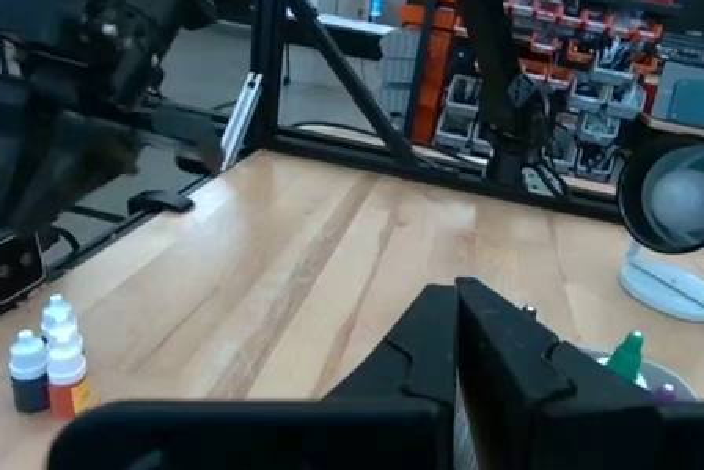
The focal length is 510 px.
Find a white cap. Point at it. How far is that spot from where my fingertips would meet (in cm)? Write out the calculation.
Where the fingertips would meet: pixel (454, 296), depth ≈ 10.9 cm
White cap: pixel (27, 365), depth ≈ 26.9 cm
Forward = object depth − fingertip depth = 26.9 − 10.9 = 16.0 cm
Right of the fingertips ≈ -21.1 cm
Down from the fingertips ≈ 6.4 cm
Straight-line distance = √(forward² + right² + down²) = √(16.0² + (-21.1)² + 6.4²) = 27.2 cm
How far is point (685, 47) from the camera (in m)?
3.621
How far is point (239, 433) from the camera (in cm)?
3.6
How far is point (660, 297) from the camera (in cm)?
51.2
